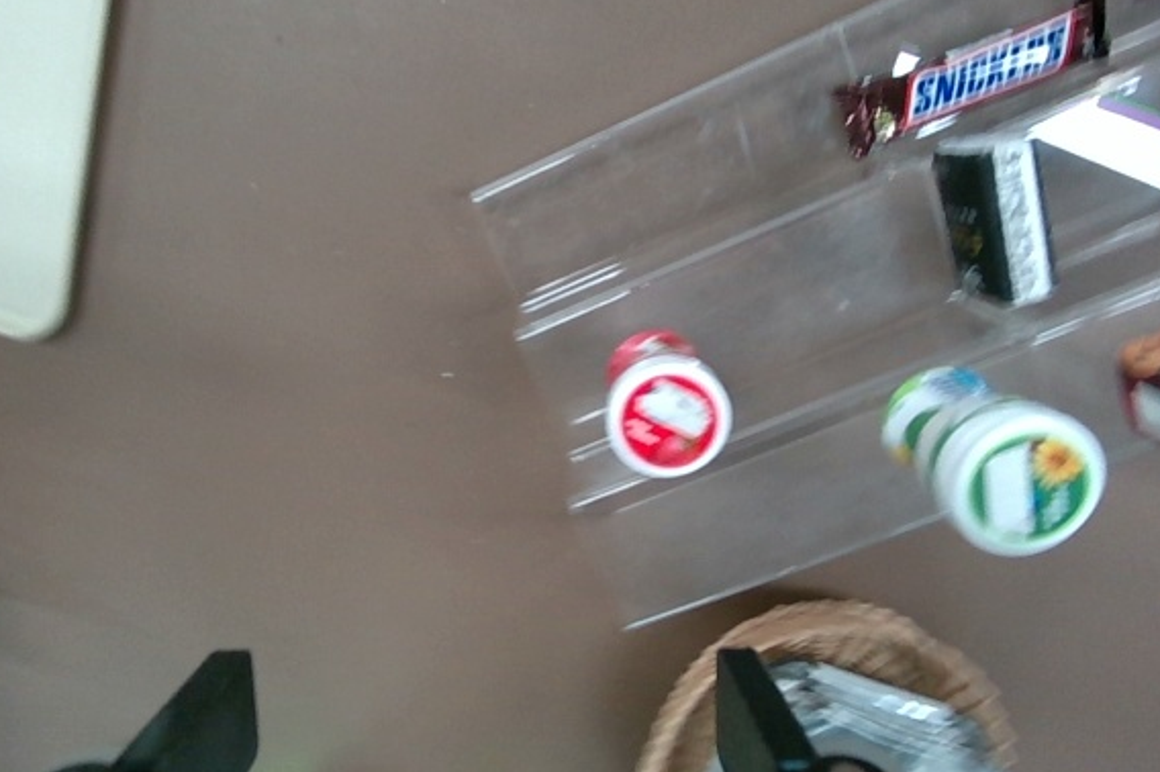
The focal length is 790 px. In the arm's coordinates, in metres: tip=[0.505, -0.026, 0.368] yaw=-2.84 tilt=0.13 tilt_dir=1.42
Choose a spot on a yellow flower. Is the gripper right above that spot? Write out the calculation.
Yellow flower: pixel (1056, 464)
Where the gripper would land: (557, 328)
Gap right in the image ≈ 0.193 m
Gap up in the image ≈ -0.014 m
Image right, in the arm's axes = (cos(yaw), sin(yaw)) = (cos(-2.84), sin(-2.84)) = (-0.955, -0.297)
Image up, in the arm's axes = (-sin(yaw), cos(yaw)) = (0.297, -0.955)
Move = gap right · image right + gap up · image up = 0.193 · (-0.955, -0.297) + (-0.014) · (0.297, -0.955) = (-0.188, -0.044) m
Target = tip + move = (0.505, -0.026) + (-0.188, -0.044) = (0.317, -0.070) m
Length of the move = √((-0.188)² + (-0.044)²) = 0.193 m
Lined up (within 0.02 m)? 0.193 ≥ 0.02, so no
